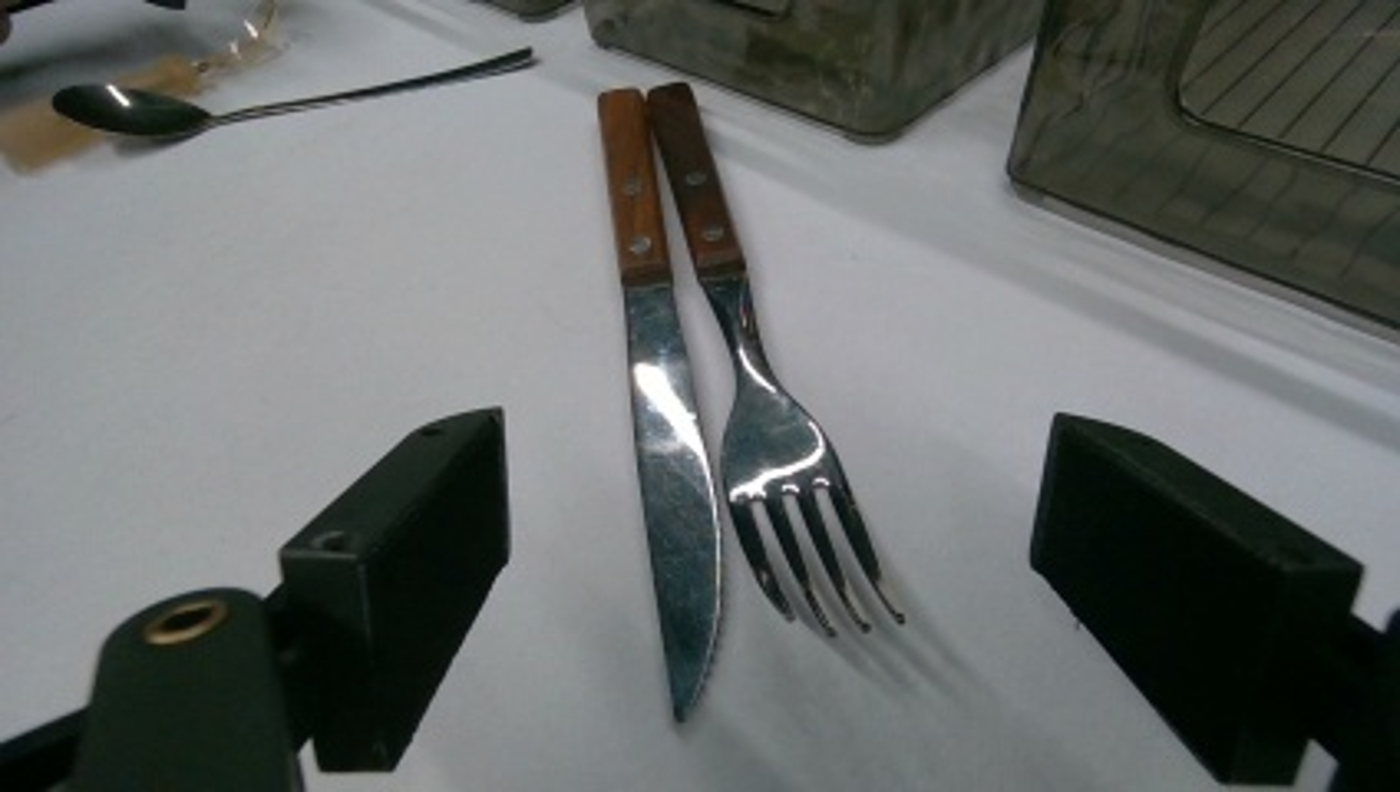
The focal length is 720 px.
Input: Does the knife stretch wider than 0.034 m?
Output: No.
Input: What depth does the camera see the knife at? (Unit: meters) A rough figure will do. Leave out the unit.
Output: 0.15
